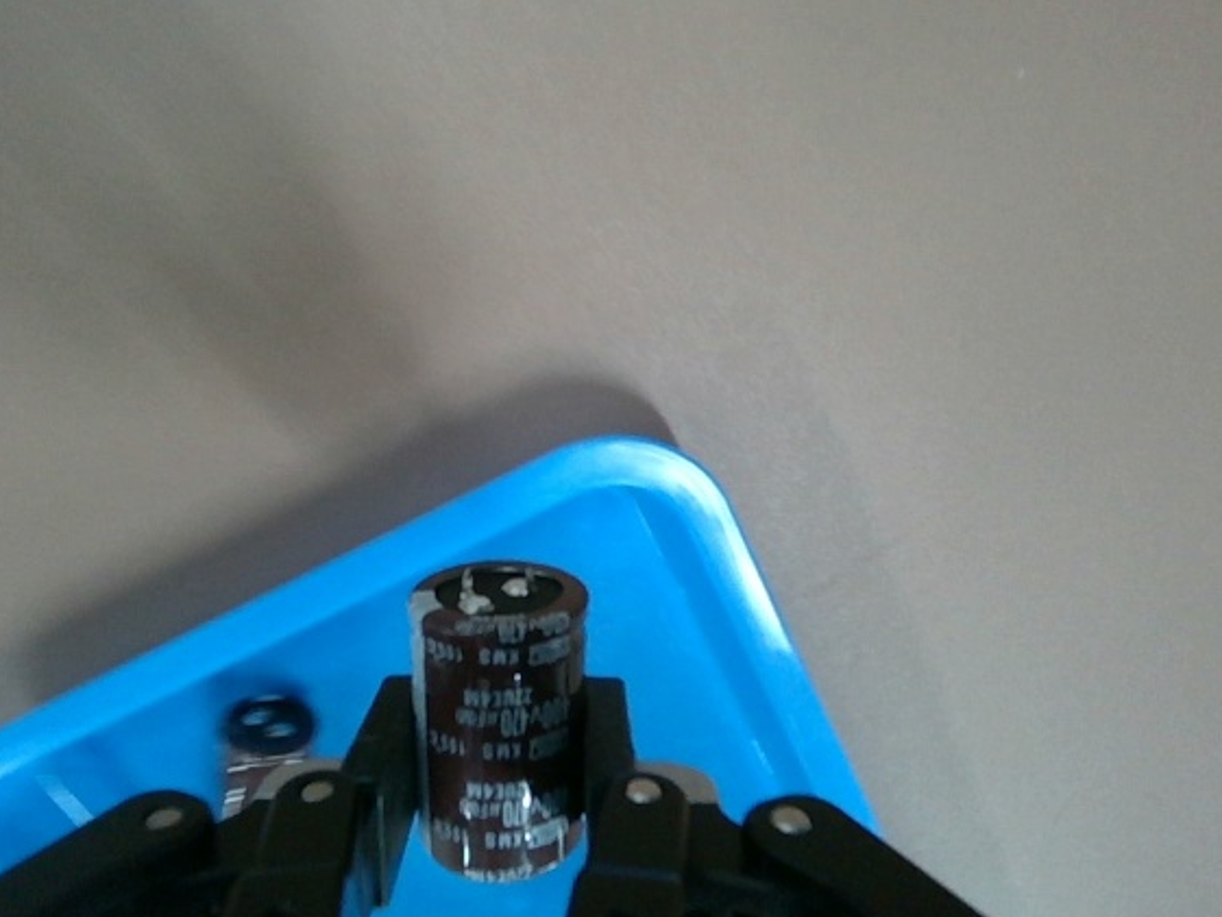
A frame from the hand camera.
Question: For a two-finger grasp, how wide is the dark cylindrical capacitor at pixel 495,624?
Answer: About 2.7 cm.

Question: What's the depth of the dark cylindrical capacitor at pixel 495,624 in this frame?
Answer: About 13.0 cm.

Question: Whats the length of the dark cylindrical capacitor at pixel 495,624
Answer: About 5.3 cm.

